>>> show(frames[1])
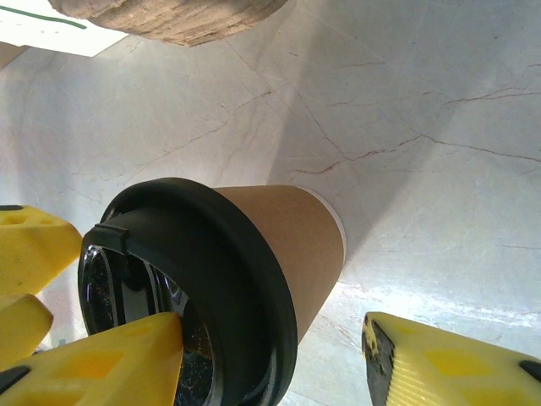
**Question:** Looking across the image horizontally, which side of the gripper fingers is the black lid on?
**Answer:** left

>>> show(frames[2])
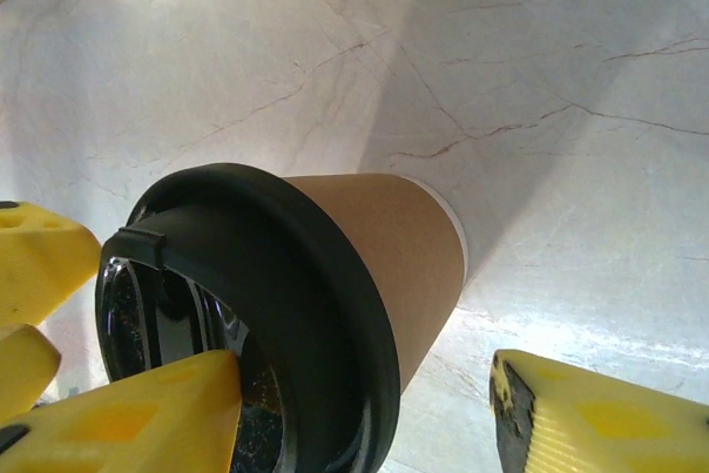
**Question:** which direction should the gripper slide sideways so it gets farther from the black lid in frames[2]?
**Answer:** right

